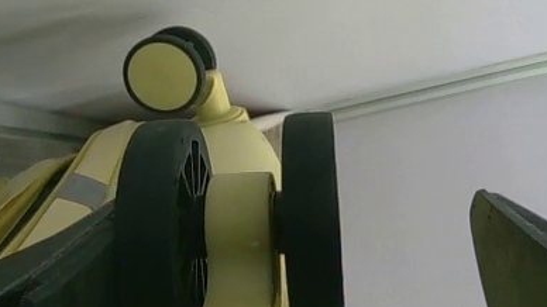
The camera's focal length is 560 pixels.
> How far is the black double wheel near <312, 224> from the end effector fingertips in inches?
The black double wheel near <312, 224> sits 1.2 inches from the gripper's fingertips.
